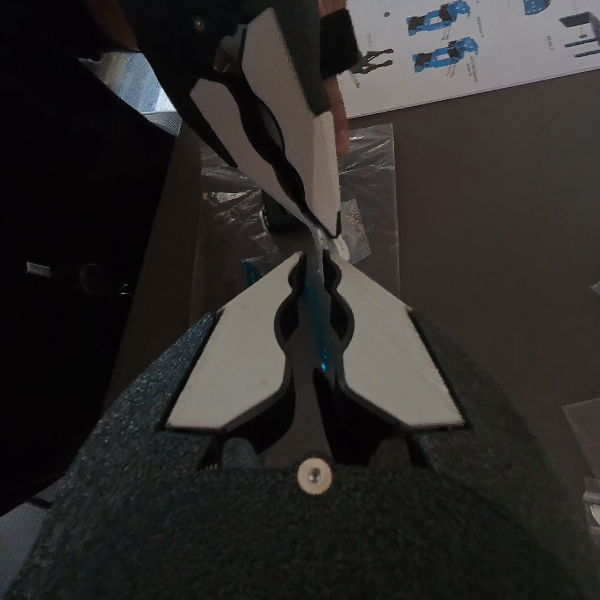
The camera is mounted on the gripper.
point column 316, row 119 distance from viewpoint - 12.8 cm.
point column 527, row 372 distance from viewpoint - 19.6 cm.
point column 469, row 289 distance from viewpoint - 21.2 cm.
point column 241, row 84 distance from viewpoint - 14.3 cm.
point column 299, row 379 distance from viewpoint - 23.6 cm.
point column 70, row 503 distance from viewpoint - 5.6 cm.
